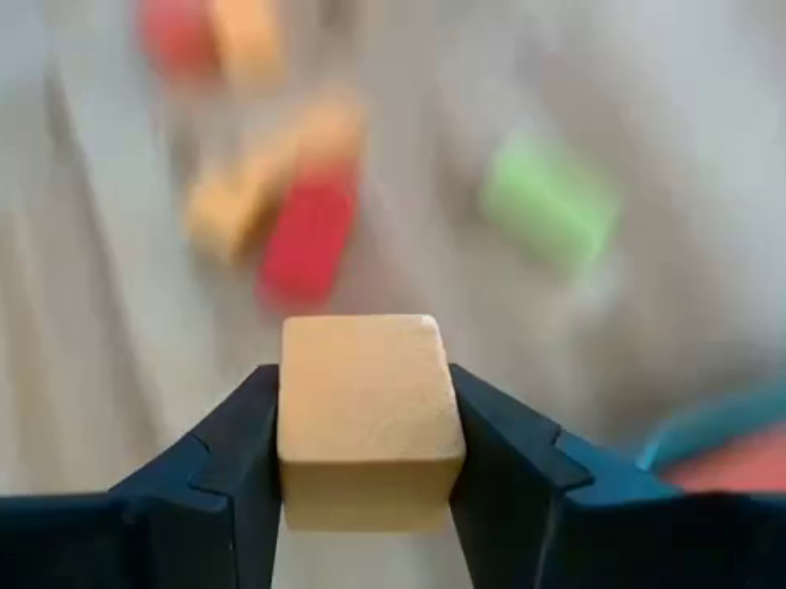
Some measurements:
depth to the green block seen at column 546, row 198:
24.3 cm
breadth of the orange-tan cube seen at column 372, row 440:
2.9 cm
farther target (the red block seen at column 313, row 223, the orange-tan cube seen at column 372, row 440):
the red block
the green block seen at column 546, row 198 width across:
6.2 cm
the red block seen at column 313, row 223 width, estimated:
3.1 cm
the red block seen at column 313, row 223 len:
6.8 cm
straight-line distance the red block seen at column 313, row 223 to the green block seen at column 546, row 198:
10.8 cm
